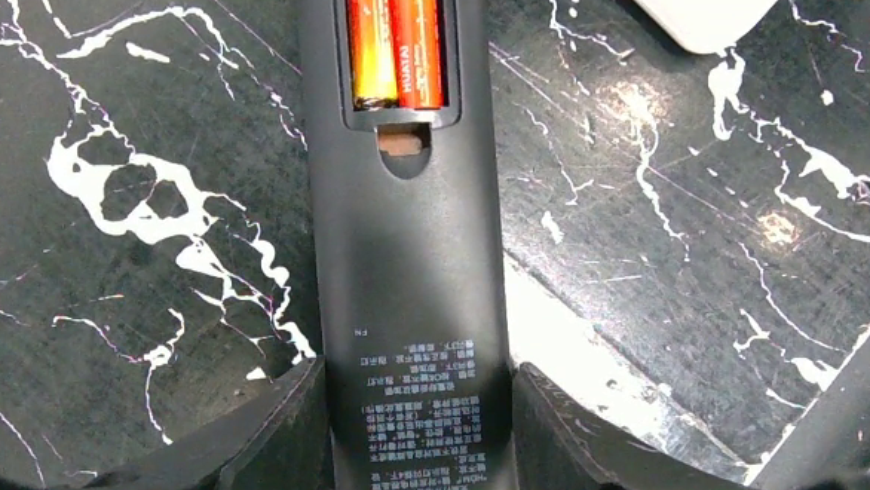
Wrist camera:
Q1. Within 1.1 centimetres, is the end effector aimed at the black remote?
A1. No.

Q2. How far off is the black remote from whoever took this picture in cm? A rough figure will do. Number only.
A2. 14

